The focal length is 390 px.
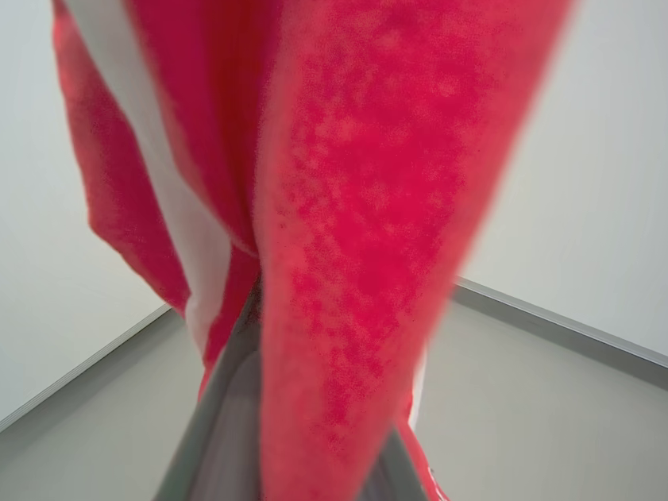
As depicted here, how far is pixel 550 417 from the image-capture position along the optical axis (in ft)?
2.031

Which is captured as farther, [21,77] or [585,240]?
[585,240]

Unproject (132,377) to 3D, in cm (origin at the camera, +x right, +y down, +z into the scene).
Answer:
(-35.3, 22.5, 64.6)

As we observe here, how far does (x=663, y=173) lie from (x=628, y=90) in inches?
4.10

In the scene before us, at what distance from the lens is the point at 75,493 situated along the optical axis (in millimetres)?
492

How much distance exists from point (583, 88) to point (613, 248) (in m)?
0.214

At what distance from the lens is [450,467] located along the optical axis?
0.555 meters

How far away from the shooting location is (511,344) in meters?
0.729

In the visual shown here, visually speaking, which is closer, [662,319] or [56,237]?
[56,237]

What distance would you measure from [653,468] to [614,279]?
253mm

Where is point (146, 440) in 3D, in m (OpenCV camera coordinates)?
(-0.282, 0.289, 0.559)

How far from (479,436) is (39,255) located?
660 millimetres

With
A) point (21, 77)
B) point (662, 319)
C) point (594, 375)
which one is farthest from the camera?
point (594, 375)

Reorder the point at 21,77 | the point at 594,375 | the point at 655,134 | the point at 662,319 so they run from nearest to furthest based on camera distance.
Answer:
the point at 21,77, the point at 655,134, the point at 662,319, the point at 594,375

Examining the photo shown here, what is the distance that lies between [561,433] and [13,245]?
785 millimetres

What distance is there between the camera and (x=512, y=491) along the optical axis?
0.534 meters

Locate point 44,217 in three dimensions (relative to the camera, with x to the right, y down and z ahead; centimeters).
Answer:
(-37.4, -4.2, 45.4)

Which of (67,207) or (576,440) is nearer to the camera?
(67,207)

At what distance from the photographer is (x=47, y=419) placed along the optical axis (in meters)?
0.574

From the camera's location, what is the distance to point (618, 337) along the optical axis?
616 mm

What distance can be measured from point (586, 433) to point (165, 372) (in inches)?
25.70

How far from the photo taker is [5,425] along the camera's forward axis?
0.505 meters

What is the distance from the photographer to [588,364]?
69.7 centimetres
